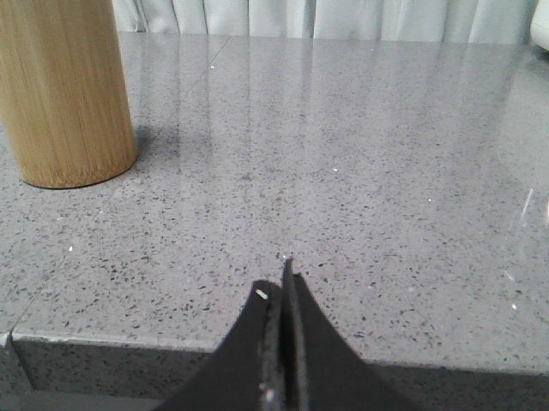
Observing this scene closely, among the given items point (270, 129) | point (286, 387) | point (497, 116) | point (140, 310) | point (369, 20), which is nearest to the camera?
point (286, 387)

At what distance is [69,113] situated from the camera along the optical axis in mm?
258

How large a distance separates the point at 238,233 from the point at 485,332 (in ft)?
0.433

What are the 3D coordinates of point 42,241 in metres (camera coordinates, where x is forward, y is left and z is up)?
(0.234, 0.126, -0.025)

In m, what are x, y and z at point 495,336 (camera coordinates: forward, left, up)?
(0.184, -0.096, -0.061)

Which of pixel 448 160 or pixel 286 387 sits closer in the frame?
pixel 286 387

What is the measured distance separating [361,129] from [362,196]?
0.118 metres

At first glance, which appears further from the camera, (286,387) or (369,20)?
(369,20)

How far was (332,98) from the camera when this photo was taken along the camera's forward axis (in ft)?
1.491

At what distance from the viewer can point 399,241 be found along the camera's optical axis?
0.240m

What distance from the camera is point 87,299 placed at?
0.198 m

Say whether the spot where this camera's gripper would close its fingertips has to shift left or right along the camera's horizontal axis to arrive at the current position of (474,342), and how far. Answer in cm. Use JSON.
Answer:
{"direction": "right", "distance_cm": 8.3}

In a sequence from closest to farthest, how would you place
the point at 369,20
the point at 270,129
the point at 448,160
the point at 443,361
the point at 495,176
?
the point at 443,361, the point at 495,176, the point at 448,160, the point at 270,129, the point at 369,20

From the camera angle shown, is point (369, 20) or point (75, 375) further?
point (369, 20)

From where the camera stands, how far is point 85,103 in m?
0.261

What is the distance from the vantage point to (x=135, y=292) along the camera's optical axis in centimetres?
20.2

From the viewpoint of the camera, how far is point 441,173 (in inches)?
12.24

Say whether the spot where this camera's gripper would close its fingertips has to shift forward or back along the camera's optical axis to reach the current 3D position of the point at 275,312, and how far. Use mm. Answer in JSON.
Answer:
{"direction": "back", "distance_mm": 23}

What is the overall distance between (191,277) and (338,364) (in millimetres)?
148

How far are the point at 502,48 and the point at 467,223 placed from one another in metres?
0.547

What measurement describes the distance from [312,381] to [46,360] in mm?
158

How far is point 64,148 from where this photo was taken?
26.8 centimetres

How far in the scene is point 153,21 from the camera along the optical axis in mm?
722

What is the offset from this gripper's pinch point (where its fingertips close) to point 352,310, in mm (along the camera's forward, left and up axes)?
(78, -34, -21)

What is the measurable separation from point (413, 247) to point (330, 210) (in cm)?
5.6

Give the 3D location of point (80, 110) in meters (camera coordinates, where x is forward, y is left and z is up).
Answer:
(0.261, 0.117, 0.052)

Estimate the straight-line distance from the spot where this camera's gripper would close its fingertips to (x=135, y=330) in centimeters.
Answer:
9.4
